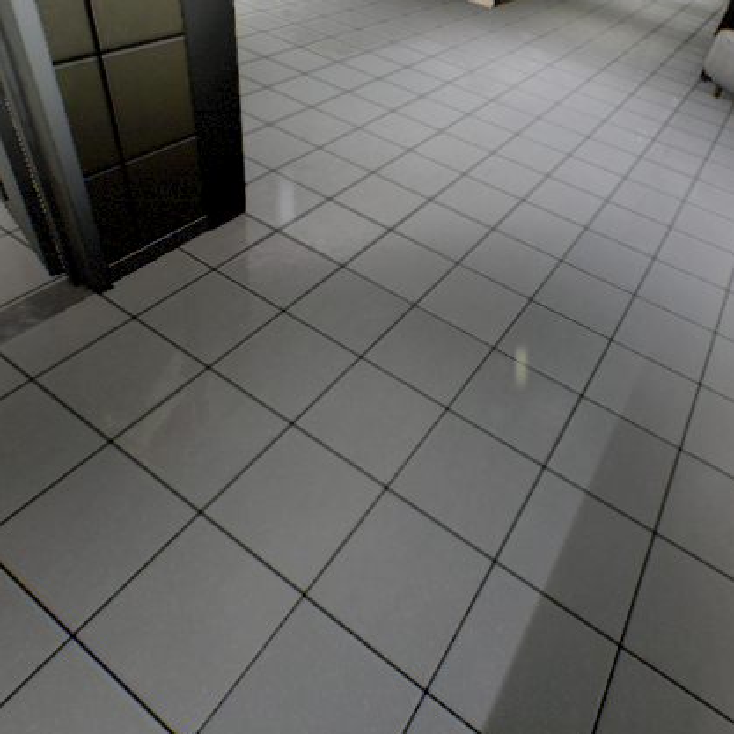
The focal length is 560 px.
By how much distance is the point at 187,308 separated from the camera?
9.63 feet

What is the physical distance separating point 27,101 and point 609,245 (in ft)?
10.9

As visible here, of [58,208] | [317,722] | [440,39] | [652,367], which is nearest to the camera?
[317,722]

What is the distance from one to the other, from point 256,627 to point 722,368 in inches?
104

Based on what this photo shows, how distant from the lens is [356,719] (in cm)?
187

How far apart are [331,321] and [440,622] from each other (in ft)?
4.94

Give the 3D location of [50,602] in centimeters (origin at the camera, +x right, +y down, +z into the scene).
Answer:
(-100, 74, 203)

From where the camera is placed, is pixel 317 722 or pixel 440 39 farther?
pixel 440 39

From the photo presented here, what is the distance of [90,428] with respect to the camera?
2.45 metres

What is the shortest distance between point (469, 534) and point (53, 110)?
233 cm

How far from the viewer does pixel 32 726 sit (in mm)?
1830

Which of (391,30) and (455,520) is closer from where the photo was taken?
(455,520)

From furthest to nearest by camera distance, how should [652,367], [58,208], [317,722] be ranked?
[652,367], [58,208], [317,722]

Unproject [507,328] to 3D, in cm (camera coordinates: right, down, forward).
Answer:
(79, -22, 304)

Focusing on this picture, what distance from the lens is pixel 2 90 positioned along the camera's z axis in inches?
90.1

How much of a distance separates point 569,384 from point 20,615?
7.73 ft

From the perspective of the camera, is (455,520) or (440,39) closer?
(455,520)

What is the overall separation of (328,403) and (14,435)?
4.02 feet

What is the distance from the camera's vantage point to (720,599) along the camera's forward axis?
2164 millimetres

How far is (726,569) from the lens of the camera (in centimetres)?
224

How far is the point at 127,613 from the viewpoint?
79.7 inches

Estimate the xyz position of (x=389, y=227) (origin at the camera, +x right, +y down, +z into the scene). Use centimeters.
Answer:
(16, -91, 356)

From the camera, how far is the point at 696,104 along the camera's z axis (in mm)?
5639
